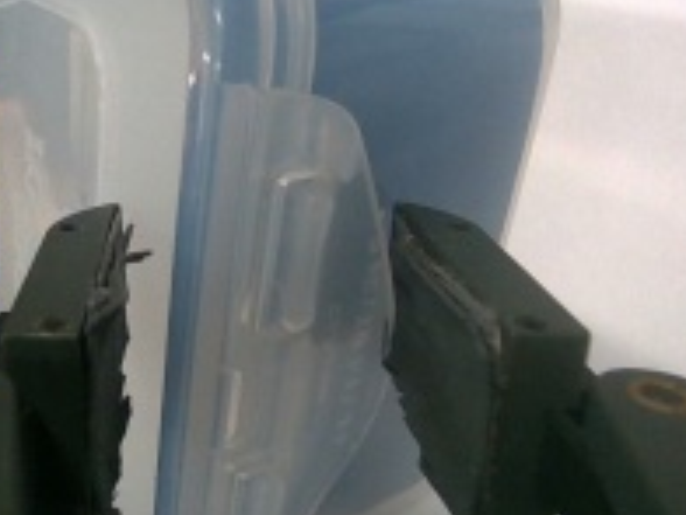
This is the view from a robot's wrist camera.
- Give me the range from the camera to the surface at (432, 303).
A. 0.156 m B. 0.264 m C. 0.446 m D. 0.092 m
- D.
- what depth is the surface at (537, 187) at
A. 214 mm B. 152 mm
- A.
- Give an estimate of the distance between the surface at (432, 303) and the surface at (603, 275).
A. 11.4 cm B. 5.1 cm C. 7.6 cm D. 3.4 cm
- A.
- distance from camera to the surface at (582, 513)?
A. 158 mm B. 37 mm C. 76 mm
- C.
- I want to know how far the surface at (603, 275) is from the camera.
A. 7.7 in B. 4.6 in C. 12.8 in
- A.
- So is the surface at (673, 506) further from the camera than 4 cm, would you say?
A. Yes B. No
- A.
